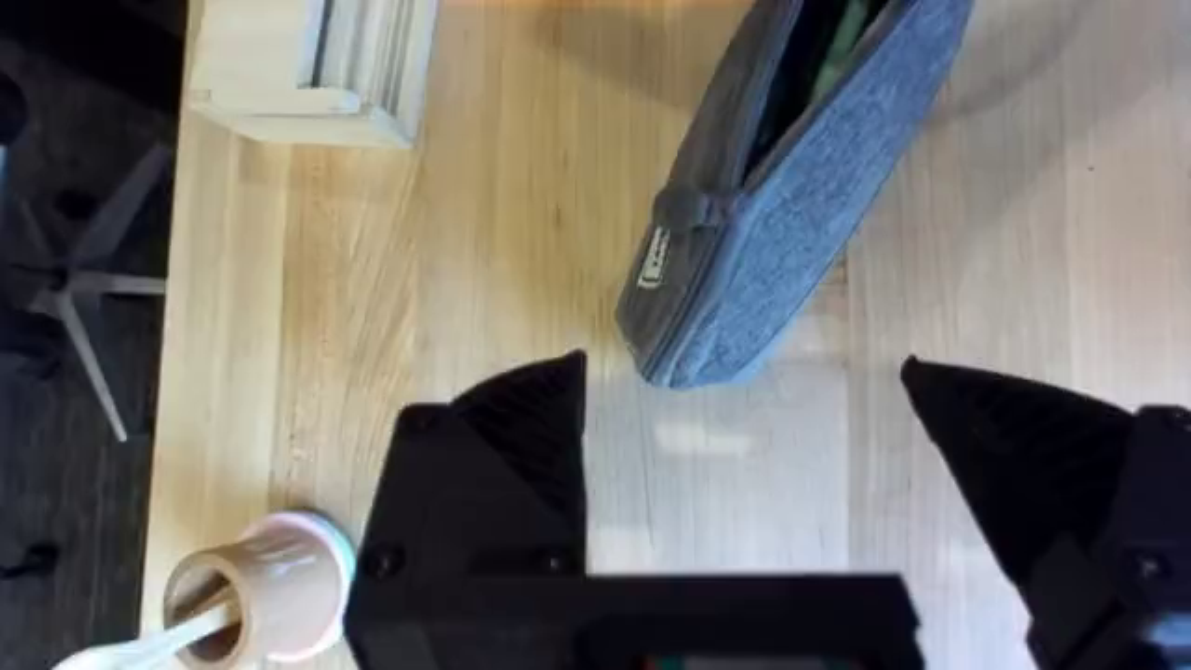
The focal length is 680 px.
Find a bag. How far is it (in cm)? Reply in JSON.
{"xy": [801, 168], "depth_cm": 25.3}
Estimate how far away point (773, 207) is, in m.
0.253
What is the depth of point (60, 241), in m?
1.699
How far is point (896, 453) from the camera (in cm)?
31.3
